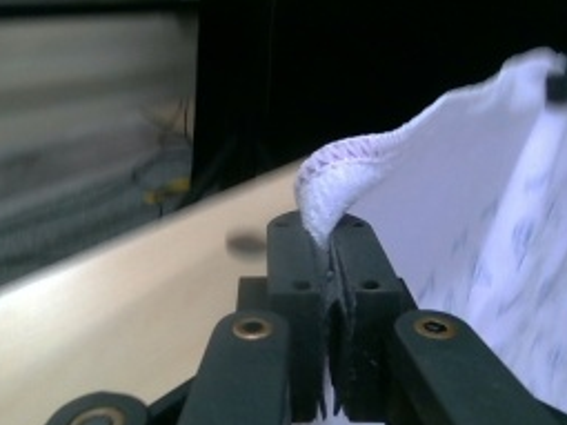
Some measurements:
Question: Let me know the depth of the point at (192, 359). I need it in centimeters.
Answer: 39.1

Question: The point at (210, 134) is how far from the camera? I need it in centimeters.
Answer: 165.6

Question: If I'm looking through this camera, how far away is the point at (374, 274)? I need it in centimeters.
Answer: 8.3

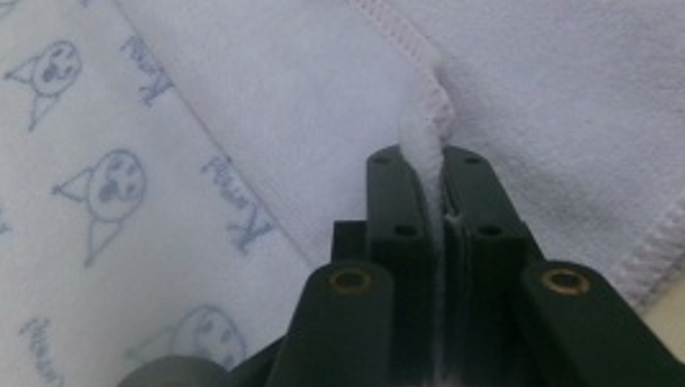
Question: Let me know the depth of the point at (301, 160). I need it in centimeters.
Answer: 14.2

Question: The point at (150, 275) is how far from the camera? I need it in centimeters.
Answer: 14.8

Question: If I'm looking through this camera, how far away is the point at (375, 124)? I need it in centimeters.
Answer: 13.4

